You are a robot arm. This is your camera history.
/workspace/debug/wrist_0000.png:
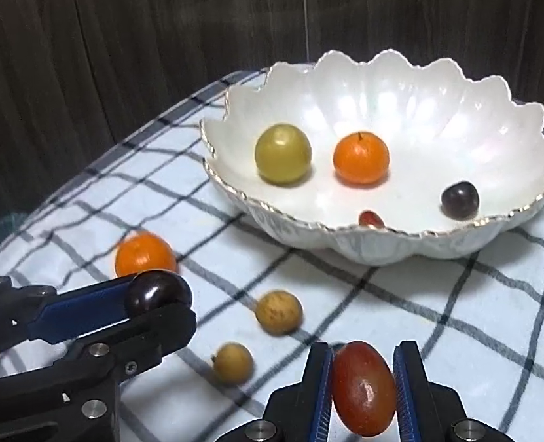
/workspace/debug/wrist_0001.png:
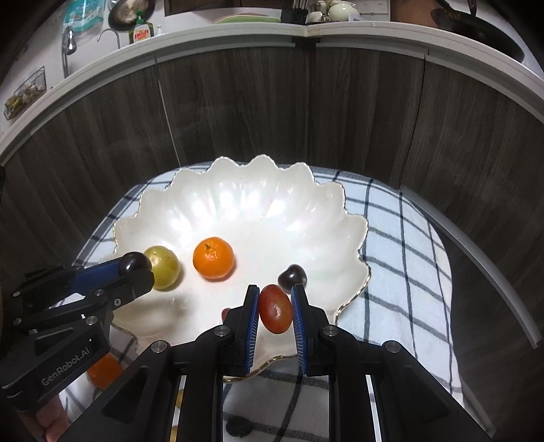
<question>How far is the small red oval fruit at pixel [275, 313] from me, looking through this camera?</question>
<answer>11.0 centimeters</answer>
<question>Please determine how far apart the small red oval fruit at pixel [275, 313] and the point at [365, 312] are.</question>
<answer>13.0 centimeters</answer>
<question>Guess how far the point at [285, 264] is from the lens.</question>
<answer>23.7 centimeters</answer>
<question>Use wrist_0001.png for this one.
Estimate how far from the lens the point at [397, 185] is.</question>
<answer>44.4 centimeters</answer>
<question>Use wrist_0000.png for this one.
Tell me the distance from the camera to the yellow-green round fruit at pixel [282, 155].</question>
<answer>31.7 centimeters</answer>
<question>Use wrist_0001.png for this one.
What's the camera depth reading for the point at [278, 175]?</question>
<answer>28.2 centimeters</answer>
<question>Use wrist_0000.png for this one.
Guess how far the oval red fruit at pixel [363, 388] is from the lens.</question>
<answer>10.6 centimeters</answer>
